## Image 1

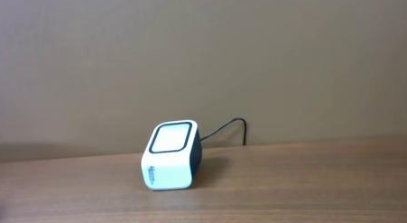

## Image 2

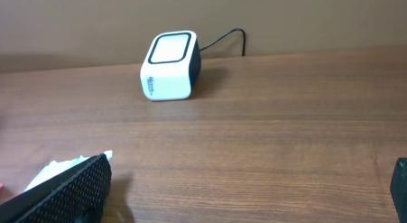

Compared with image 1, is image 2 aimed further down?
Yes
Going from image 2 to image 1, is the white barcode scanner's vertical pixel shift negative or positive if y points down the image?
Positive
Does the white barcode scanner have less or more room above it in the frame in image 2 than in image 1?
Less
